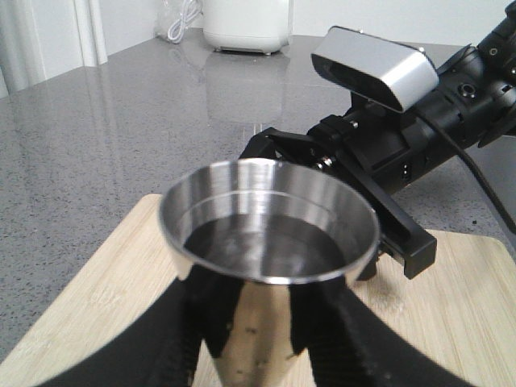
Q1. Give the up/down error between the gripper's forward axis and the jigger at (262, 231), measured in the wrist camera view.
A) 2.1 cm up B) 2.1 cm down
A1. A

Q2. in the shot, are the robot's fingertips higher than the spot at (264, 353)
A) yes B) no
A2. A

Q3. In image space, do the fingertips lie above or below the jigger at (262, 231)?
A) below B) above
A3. A

